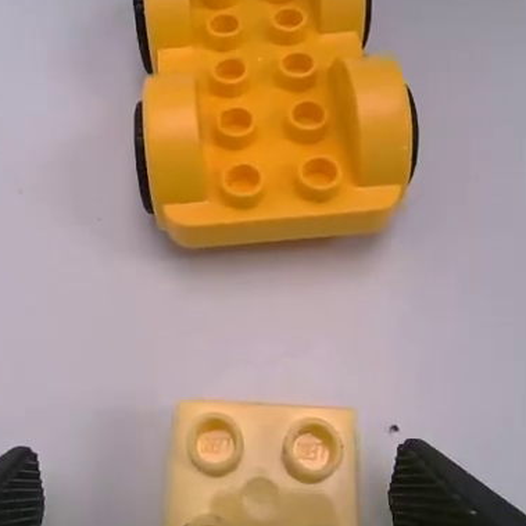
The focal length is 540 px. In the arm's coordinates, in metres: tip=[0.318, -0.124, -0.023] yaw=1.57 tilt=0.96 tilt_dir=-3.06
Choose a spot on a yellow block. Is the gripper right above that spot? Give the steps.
Yellow block: pixel (263, 514)
Where the gripper would land: (217, 473)
Offset right in the image ≈ 0.008 m
Offset up in the image ≈ -0.007 m
Image right, in the arm's axes = (cos(yaw), sin(yaw)) = (cos(1.57), sin(1.57)) = (0.001, 1.000)
Image up, in the arm's axes = (-sin(yaw), cos(yaw)) = (-1.000, 0.001)
Move = offset right × image right + offset up × image up = 0.008 × (0.001, 1.000) + (-0.007) × (-1.000, 0.001) = (0.007, 0.008) m
Goal = tip + move = (0.318, -0.124) + (0.007, 0.008) = (0.325, -0.116) m
Length of the move = √(0.007² + 0.008²) = 0.011 m
Lined up (within 0.02 m)? 0.011 < 0.02, so yes
